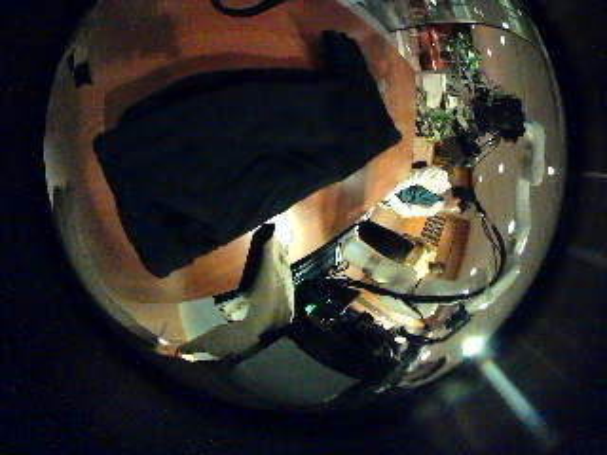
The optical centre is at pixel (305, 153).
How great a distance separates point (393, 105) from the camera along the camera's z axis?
44.6 centimetres

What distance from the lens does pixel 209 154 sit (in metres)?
0.141

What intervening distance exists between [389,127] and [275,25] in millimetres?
346

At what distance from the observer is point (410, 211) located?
3.414 feet

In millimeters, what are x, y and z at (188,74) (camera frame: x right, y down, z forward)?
(-137, -92, 123)

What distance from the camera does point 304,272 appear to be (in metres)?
0.403

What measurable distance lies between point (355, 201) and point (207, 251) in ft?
1.220

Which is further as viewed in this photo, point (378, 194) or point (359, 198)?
point (378, 194)

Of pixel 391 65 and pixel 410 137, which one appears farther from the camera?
pixel 410 137

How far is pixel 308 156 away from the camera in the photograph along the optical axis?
0.725ft

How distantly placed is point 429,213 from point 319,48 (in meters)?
1.484

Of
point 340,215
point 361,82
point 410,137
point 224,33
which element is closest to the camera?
point 224,33

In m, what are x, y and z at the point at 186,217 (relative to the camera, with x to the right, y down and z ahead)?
(-0.140, 0.075, 0.129)

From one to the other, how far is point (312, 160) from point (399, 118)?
47.8 centimetres

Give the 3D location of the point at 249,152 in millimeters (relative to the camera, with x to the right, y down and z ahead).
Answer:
(-69, -1, 170)

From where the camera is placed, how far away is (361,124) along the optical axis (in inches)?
11.23

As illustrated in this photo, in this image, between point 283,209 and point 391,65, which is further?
point 391,65

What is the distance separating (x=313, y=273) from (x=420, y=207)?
113.5 centimetres

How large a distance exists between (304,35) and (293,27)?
2.4 centimetres

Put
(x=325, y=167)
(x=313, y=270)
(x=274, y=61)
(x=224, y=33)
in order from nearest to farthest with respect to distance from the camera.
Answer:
(x=224, y=33), (x=274, y=61), (x=325, y=167), (x=313, y=270)

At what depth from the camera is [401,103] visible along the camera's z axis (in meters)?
0.493

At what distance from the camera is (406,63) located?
0.514m

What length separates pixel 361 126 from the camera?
286 millimetres
